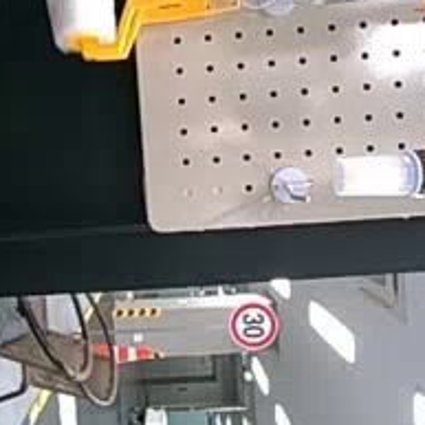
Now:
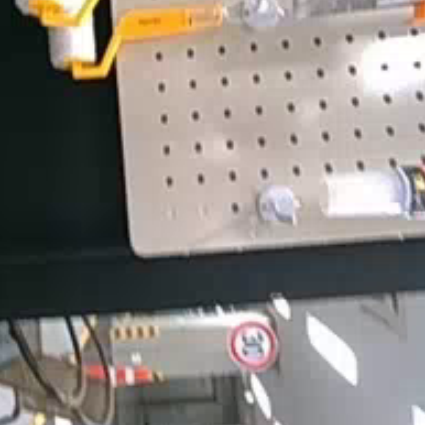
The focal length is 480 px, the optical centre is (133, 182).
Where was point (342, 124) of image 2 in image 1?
[353, 108]
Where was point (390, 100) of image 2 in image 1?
[401, 85]
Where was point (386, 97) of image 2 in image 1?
[397, 83]
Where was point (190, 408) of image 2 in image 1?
[190, 386]
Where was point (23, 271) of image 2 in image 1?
[43, 247]
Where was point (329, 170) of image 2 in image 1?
[339, 152]
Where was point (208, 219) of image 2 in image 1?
[222, 198]
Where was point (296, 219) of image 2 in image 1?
[308, 198]
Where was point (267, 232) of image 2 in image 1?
[279, 211]
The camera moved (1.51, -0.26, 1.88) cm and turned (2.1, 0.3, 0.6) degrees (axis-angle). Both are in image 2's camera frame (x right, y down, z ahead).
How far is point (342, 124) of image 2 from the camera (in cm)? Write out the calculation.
In image 1: (353, 108)
Lens distortion: small
Without the rotation = (353, 108) rotated by (-2.1, -0.3, -0.6) degrees = (348, 124)
Disparity in x = 348 - 342 = 6 px, too small to triangulate
Depth ≈ 43.3 cm
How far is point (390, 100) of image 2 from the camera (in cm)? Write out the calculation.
In image 1: (401, 85)
Lens distortion: small
Without the rotation = (401, 85) rotated by (-2.1, -0.3, -0.6) degrees = (395, 101)
Disparity in x = 395 - 390 = 5 px, too small to triangulate
Depth ≈ 43.1 cm
